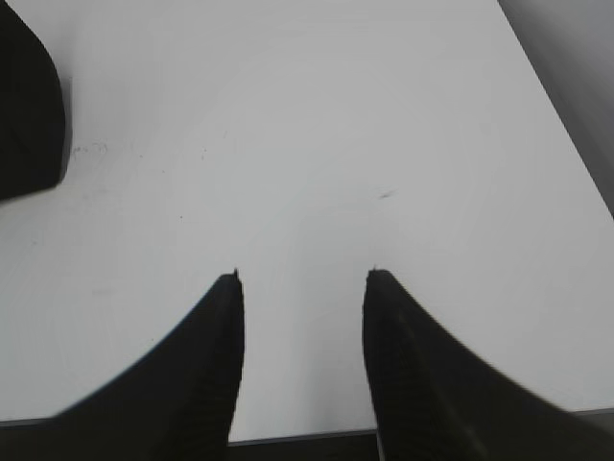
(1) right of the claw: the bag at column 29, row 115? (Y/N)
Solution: N
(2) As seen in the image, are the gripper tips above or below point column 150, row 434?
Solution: above
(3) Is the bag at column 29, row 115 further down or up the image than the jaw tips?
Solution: up
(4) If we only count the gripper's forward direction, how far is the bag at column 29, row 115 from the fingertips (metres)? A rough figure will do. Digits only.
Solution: 0.29
